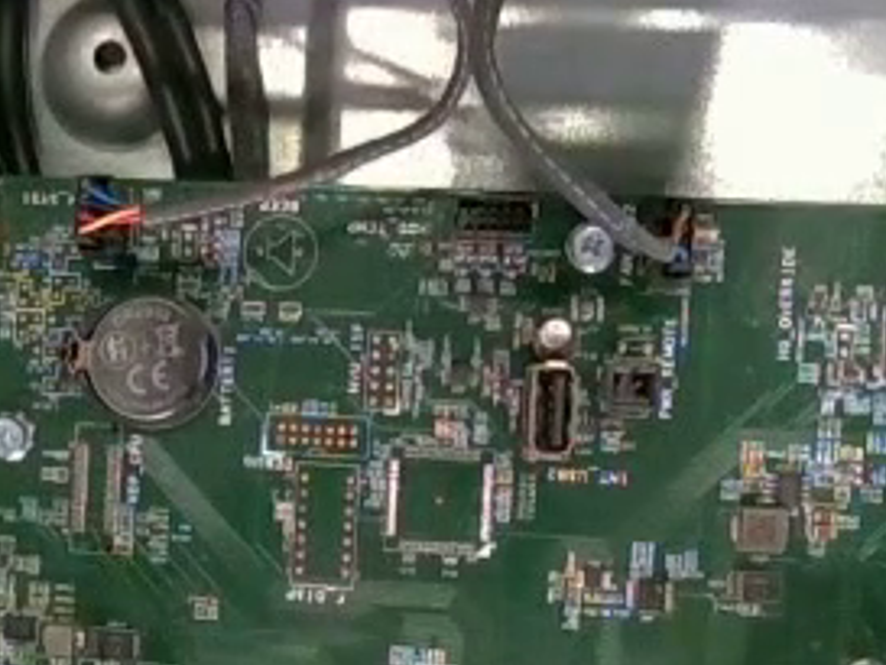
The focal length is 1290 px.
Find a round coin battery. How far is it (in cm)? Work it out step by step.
Location: (134, 355)
Edge pixels: (107, 307), (199, 412)
Apparent span = sqrt((199 - 107)^2 + (412 - 307)^2) = 140 px
True span: about 2.3 cm
Depth = focal length * true span / apparent span = 1290 * 2.3 / 140 = 21.2 cm
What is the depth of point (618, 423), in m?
0.207
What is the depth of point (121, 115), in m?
0.231
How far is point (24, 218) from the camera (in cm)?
21.8
